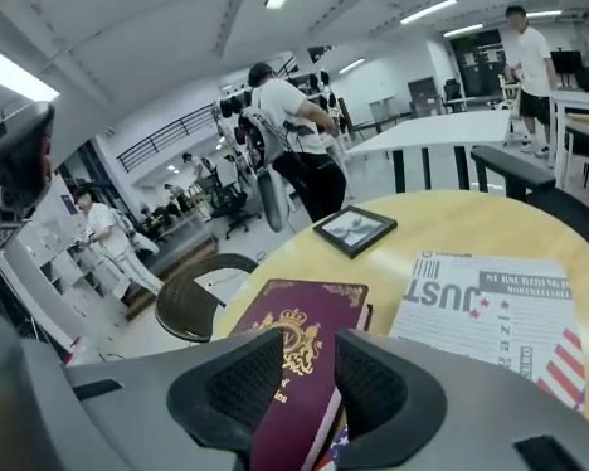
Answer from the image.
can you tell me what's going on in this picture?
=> a gripper is reaching over a round wooden table with a maroon book, a black-framed picture and a printed paper on it, while several people in white tops stand around a big bright workspace behind.
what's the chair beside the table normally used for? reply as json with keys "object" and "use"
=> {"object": "chair", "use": "sitting on"}
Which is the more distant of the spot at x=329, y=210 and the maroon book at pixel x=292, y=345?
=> the spot at x=329, y=210
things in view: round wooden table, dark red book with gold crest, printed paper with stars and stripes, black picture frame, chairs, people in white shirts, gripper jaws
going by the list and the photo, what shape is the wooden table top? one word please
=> round
